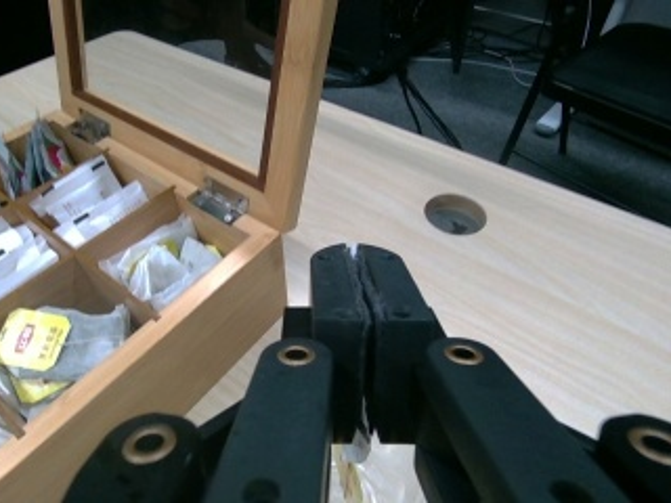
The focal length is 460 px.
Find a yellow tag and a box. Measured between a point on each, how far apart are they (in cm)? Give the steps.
Yellow tag: pixel (32, 334), depth ~ 22.6 cm
Box: pixel (219, 172), depth ~ 27.3 cm
Gap in the image plane ~ 12.2 cm
Depth gap = 27.3 - 22.6 = 4.7 cm
Straight-line distance = sqrt(gap in the image plane**2 + depth gap**2) = sqrt(12.2**2 + 4.7**2) = 13.1 cm
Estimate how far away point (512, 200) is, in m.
0.39
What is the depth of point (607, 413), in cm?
25.8
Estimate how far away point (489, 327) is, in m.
0.30
